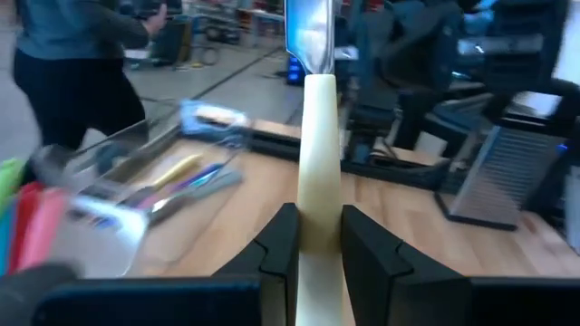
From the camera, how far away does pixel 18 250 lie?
24.5 centimetres

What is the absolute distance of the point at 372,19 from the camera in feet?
0.74

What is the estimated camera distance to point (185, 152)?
0.55m

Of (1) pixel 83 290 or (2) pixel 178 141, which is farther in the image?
(2) pixel 178 141

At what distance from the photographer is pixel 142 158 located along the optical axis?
489 millimetres

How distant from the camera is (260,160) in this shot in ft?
1.87

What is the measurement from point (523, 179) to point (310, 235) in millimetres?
510

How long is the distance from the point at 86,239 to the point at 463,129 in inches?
31.28

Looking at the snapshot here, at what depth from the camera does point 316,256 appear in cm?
9.6

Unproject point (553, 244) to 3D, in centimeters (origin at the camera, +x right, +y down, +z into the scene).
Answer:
(43.1, 13.0, 47.9)

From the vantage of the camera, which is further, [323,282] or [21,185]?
[21,185]

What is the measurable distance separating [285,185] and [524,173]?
0.38 metres

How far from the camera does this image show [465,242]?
1.472 feet

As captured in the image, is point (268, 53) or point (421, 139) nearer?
point (421, 139)

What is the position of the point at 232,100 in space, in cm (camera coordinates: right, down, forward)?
(-68.3, -74.6, 333.5)

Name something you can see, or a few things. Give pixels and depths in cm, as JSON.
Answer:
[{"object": "pale-handled knife", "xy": [317, 154], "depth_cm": 10.4}]

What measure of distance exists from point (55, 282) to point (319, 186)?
166 millimetres

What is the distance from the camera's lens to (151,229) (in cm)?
37.4
